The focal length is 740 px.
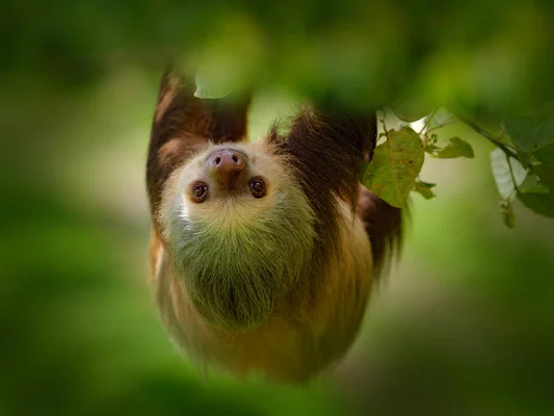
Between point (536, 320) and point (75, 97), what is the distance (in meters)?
4.34

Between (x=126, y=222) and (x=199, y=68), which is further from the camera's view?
(x=126, y=222)

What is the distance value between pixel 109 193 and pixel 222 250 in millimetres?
3544

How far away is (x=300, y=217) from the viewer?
351 cm

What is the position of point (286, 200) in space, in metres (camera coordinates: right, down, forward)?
(0.04, -0.04, 3.47)

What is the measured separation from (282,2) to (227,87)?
0.34 meters

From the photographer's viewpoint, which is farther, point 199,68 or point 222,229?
point 222,229

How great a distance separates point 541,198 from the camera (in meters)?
2.93

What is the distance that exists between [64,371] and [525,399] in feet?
12.1

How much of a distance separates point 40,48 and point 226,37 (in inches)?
28.8

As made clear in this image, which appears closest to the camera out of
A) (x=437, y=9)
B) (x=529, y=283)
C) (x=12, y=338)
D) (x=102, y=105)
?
(x=437, y=9)

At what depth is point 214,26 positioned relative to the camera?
2.64 meters

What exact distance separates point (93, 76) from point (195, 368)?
2.15 m

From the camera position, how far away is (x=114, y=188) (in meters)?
6.74

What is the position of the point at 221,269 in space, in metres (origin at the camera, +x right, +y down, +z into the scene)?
(-0.25, 0.28, 3.36)

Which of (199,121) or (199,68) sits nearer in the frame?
(199,68)

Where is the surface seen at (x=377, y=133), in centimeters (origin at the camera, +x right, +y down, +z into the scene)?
(45, -33, 327)

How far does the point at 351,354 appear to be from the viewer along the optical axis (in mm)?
7194

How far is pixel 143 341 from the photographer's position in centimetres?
534

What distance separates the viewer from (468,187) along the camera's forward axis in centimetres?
570

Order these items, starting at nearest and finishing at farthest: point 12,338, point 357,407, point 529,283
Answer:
point 12,338
point 529,283
point 357,407

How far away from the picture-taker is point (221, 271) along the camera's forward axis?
11.1 ft

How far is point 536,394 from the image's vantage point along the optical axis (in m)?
6.05
